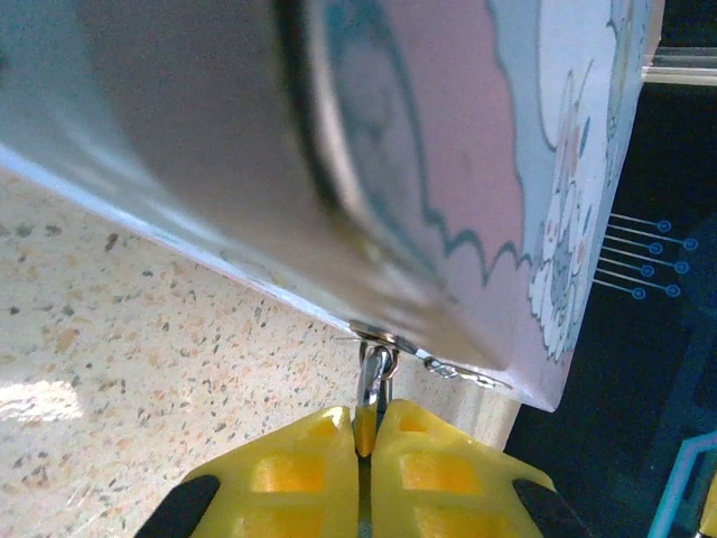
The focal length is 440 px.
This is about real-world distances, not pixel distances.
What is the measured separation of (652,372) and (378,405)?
27.46 inches

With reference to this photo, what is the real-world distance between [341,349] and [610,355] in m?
0.61

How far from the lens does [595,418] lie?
647mm

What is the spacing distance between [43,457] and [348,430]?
79 mm

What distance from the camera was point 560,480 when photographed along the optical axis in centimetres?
64.9

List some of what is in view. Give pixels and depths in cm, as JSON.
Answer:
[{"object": "silver shackle", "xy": [380, 376], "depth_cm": 8.9}]

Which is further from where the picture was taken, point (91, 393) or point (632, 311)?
point (632, 311)

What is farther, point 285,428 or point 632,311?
point 632,311

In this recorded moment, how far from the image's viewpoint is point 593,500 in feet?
2.05

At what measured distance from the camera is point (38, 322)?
0.09m

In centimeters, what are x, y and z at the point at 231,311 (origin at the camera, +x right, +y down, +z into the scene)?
(-4.0, 1.3, 13.6)

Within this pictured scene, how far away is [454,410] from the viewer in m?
0.37

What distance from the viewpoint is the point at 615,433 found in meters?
0.63

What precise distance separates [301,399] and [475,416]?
0.30 metres

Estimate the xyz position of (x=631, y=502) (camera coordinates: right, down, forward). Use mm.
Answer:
(381, 327, 601)

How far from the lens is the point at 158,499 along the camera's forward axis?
0.443 feet

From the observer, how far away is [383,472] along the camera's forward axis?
64 mm

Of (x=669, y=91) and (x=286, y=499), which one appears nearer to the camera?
(x=286, y=499)
